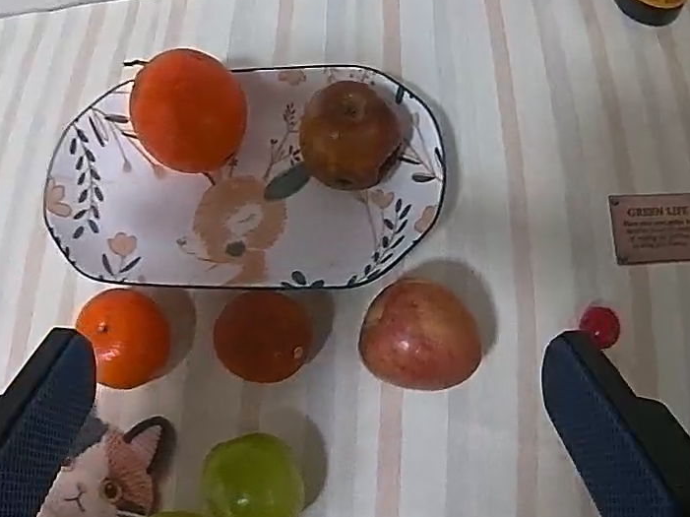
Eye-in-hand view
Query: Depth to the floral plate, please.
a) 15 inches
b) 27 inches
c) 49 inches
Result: a
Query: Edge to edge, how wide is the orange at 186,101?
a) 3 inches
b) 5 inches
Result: a
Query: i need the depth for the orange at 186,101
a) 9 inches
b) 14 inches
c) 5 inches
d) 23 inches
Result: b
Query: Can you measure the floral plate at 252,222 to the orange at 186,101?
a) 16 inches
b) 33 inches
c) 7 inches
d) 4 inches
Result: d
